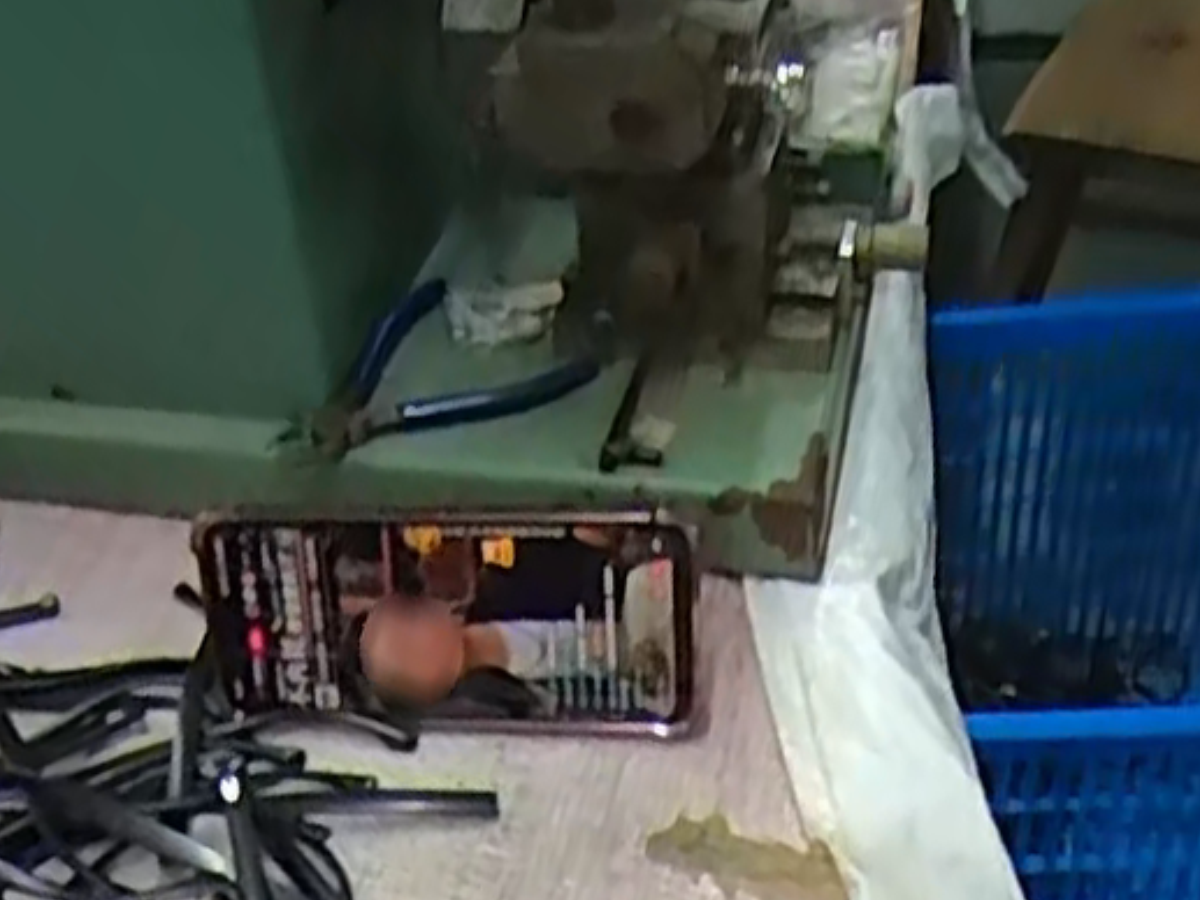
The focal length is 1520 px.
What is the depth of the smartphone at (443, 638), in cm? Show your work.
Opposite edges: (206, 622), (692, 622)
Actual size parallel to the image plane ≈ 16.0 cm
Size in pixels = 692 - 206 = 486 px
Depth = focal length · actual size / size in pixels = 1520 · 16.0 / 486 = 50.0 cm
